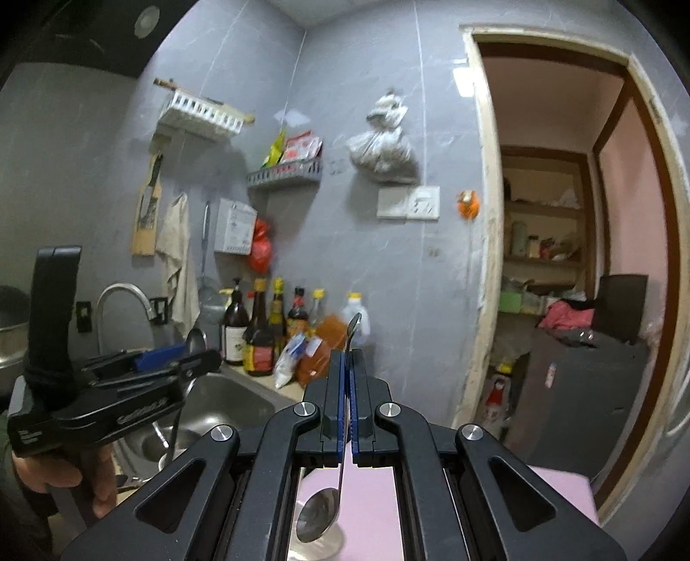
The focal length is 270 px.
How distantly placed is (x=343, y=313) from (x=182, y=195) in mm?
581

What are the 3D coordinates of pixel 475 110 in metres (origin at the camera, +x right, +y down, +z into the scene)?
(0.377, -0.503, 0.554)

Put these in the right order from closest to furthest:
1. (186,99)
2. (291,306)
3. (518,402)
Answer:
(186,99)
(291,306)
(518,402)

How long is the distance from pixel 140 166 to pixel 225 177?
308 millimetres

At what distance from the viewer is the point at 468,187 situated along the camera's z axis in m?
0.589

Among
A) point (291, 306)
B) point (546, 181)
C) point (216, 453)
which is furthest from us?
point (546, 181)

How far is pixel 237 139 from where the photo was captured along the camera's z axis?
776 mm

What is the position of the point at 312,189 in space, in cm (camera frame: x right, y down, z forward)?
(-10.1, -33.0, 84.1)

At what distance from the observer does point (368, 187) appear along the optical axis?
73.2 cm

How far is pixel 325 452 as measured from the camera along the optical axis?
0.066 metres

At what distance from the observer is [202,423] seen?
0.601 metres

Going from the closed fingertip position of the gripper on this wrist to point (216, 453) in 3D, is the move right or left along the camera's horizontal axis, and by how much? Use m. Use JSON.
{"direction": "left", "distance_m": 0.036}

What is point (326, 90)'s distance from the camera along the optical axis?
812 mm

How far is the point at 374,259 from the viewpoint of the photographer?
0.726 m

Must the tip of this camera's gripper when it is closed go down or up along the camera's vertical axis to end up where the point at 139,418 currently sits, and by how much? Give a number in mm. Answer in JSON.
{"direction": "down", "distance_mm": 31}

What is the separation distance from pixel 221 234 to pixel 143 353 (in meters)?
0.656

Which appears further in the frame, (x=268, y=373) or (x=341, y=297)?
(x=341, y=297)

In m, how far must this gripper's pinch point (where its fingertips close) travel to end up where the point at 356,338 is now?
0.539

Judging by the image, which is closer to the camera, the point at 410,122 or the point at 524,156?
the point at 410,122

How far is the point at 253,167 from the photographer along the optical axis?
0.863m

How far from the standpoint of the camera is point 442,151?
0.615 metres

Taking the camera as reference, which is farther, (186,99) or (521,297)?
(521,297)

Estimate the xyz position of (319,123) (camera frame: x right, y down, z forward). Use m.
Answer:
(-0.083, -0.598, 0.827)

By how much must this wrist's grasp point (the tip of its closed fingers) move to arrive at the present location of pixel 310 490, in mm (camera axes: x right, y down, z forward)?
(-47, 256, 172)

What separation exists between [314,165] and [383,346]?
0.591 metres

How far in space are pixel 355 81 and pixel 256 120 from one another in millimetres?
398

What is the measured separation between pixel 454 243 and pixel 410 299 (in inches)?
7.30
